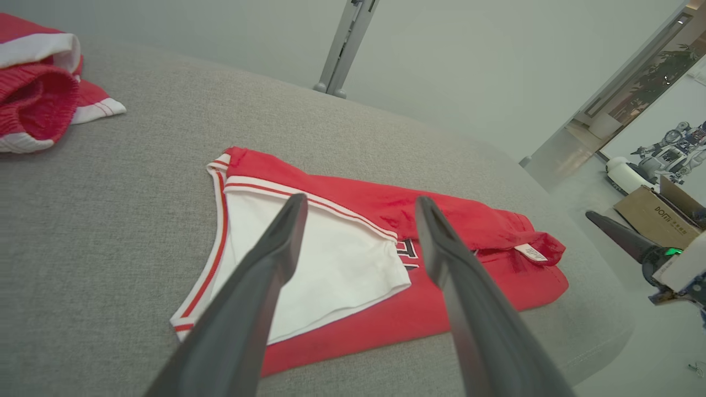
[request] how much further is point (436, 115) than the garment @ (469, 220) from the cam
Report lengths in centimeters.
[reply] That's about 63.8 centimeters.
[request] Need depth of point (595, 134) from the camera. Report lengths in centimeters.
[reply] Somewhere near 388.5 centimeters.
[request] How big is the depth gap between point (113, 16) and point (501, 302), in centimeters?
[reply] Roughly 50.9 centimeters.
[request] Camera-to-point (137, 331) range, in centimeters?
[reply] 15.8 centimeters.
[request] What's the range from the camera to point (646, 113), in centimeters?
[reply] Looks like 294.7 centimeters.
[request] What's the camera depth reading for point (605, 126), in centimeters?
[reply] 375.1 centimeters, roughly.
